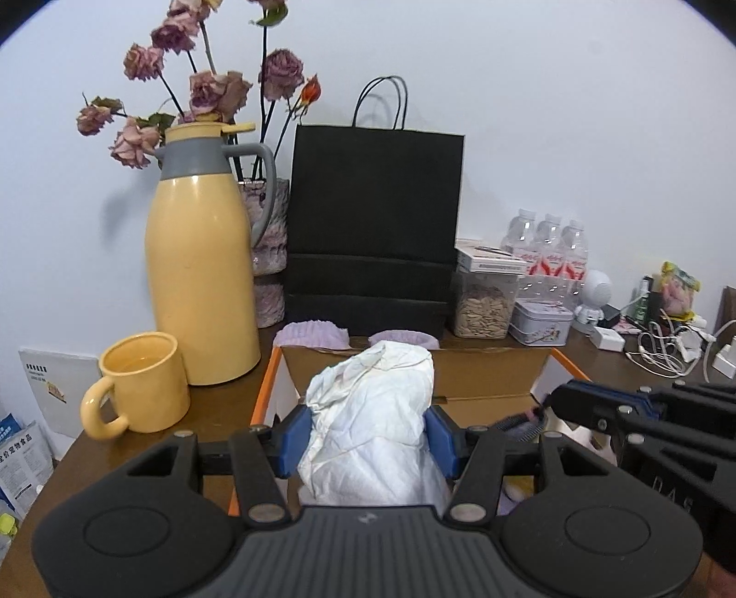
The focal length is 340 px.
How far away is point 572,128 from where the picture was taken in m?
0.500

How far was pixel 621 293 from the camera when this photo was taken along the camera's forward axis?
649mm

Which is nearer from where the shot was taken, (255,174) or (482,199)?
(255,174)

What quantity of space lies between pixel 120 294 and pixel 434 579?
801mm

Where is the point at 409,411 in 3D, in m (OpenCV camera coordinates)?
(0.017, 0.033, 0.140)

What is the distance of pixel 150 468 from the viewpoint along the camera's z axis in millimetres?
74

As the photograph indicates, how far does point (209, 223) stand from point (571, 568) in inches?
15.13

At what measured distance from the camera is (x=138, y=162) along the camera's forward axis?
0.321 meters

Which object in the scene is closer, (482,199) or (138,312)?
(482,199)

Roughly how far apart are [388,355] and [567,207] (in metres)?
0.618

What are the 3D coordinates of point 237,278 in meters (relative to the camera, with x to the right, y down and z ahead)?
(-0.151, -0.062, 0.371)

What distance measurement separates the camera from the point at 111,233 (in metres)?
0.552

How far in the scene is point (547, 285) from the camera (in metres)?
0.585

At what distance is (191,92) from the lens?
30.5 cm

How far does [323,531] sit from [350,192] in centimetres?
47.3

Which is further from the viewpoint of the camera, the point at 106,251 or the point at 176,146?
the point at 106,251

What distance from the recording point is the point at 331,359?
0.353 m

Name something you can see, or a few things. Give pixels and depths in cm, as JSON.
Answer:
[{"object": "crumpled white cloth", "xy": [376, 414], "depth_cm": 13.6}]
